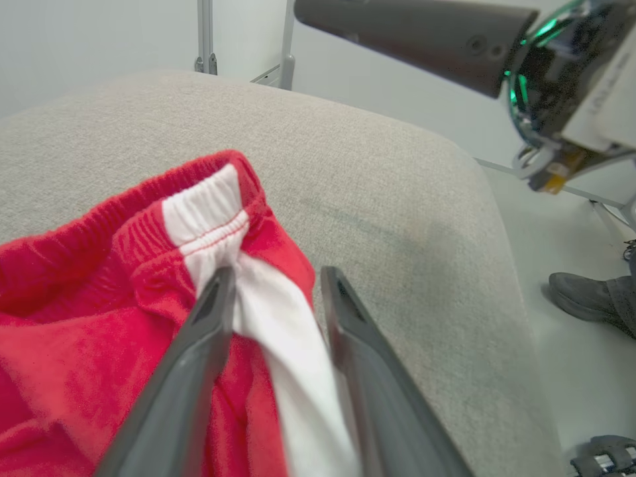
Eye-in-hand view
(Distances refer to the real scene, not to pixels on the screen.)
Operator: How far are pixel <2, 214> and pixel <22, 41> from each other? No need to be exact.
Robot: around 23 inches
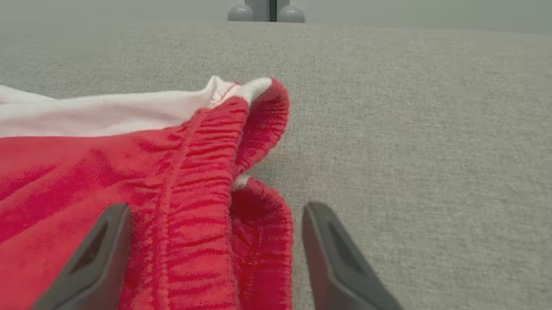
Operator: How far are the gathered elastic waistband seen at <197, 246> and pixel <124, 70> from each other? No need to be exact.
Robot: around 7 inches
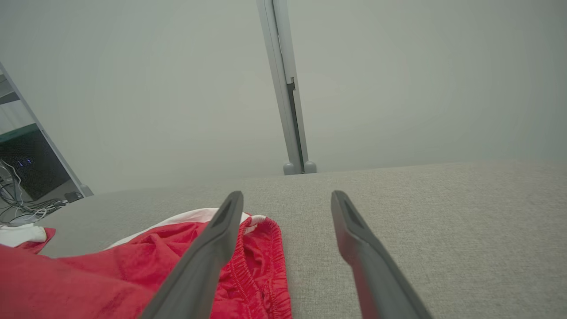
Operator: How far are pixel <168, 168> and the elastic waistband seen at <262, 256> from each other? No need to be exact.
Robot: around 31 inches
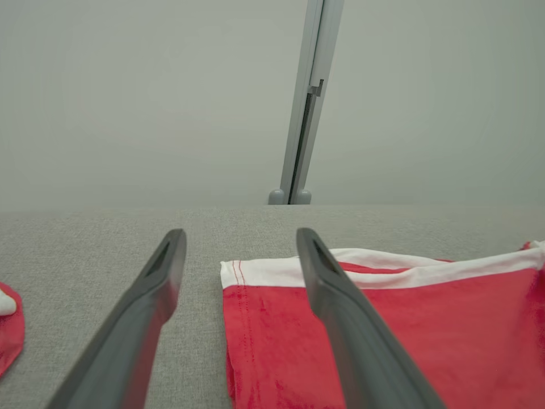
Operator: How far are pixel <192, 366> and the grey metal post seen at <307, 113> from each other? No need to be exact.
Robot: around 24 inches
